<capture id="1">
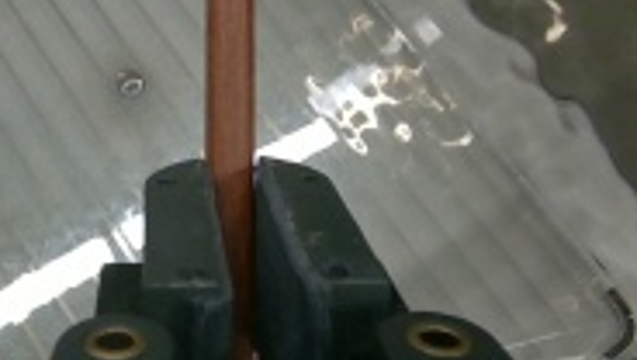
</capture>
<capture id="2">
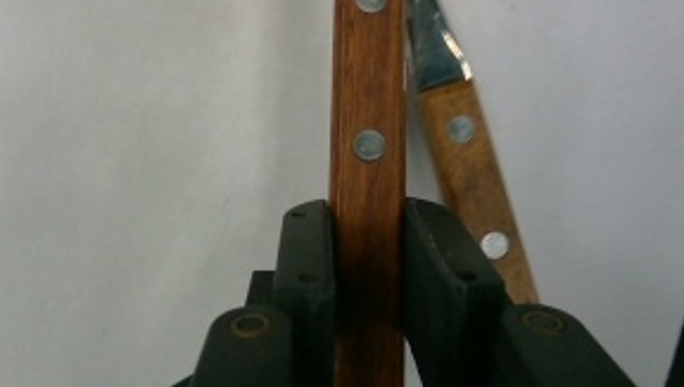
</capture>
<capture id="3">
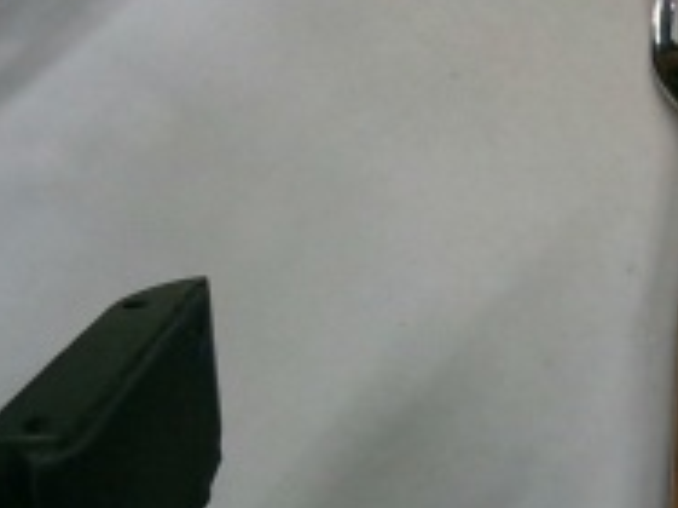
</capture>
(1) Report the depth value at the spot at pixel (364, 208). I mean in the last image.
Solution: Roughly 15.9 centimetres from the viewpoint.
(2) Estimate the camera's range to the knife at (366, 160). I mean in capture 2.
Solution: 8.6 centimetres, roughly.
